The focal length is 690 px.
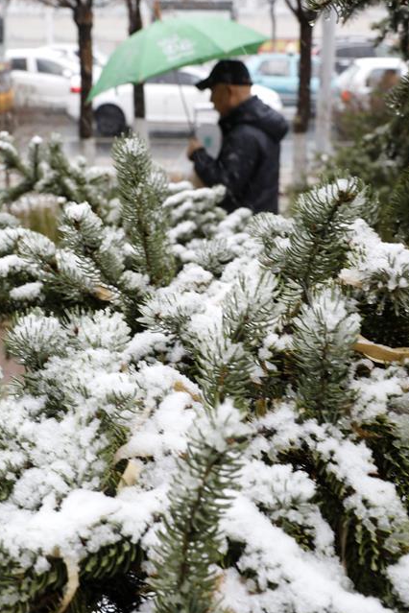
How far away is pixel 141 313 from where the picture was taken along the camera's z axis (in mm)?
1194

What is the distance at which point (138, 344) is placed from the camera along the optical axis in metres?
1.09

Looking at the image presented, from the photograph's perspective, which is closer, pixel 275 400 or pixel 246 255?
pixel 275 400

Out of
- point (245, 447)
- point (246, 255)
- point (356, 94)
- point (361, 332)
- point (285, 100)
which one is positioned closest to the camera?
point (245, 447)

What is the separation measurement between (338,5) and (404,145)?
3.57 ft

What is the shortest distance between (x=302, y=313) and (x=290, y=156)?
13.9 meters

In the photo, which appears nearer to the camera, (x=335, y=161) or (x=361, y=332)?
(x=361, y=332)

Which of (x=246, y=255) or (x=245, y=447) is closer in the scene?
(x=245, y=447)

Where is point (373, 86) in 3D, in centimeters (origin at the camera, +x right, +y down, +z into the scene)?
(220, -284, 918)

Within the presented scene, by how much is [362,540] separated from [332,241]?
424 mm

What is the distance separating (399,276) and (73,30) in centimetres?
3583

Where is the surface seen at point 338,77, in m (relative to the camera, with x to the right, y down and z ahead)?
(3.48, -5.95, 18.41)

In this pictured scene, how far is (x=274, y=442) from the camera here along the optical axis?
93 cm

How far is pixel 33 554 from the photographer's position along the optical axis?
763mm

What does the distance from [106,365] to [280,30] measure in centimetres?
4023

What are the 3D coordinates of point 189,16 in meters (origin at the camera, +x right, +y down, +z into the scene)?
(-0.11, -2.20, 5.41)

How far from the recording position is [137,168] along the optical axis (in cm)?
126

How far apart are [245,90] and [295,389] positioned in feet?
9.90

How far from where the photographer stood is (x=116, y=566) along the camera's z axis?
2.63 ft

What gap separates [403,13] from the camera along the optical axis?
7.96 feet

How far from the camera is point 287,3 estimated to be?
7.88 meters

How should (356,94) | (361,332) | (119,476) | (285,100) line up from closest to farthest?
(119,476), (361,332), (356,94), (285,100)

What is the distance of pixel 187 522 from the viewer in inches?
26.6
